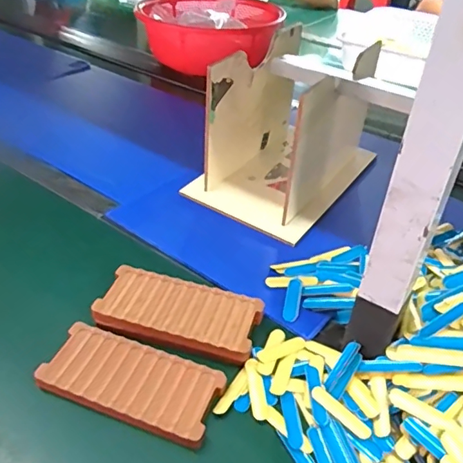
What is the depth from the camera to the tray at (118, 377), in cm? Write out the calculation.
Opposite edges: (37, 367), (205, 433)
Physical size across the view: about 17.7 cm
Apparent size = sqrt((205 - 37)^2 + (433 - 367)^2) = 180 px
Focal length: about 500 px
Distance from the camera = focal length * physical size / apparent size = 500 * 17.7 / 180 = 49.2 cm
